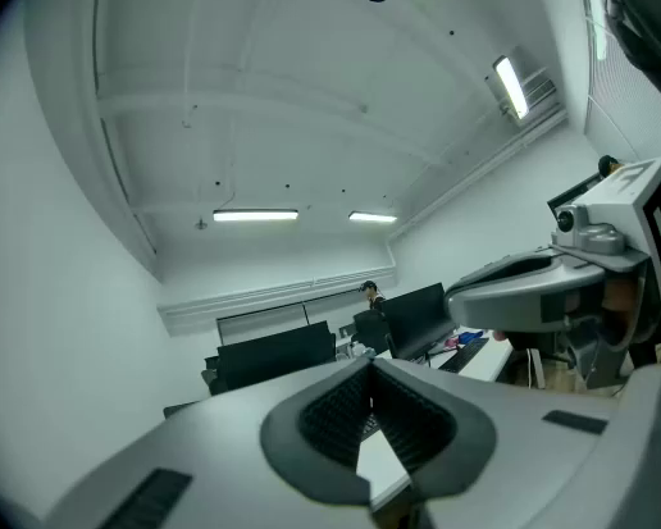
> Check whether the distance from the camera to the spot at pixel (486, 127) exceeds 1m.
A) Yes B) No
A
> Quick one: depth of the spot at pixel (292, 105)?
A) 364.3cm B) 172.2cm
B
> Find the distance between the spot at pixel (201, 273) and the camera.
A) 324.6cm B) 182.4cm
A
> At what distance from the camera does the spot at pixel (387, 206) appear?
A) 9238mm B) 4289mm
B
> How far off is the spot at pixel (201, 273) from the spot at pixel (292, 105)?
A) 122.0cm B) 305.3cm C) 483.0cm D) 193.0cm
B
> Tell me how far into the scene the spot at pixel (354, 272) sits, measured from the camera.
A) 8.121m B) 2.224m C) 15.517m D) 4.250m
D
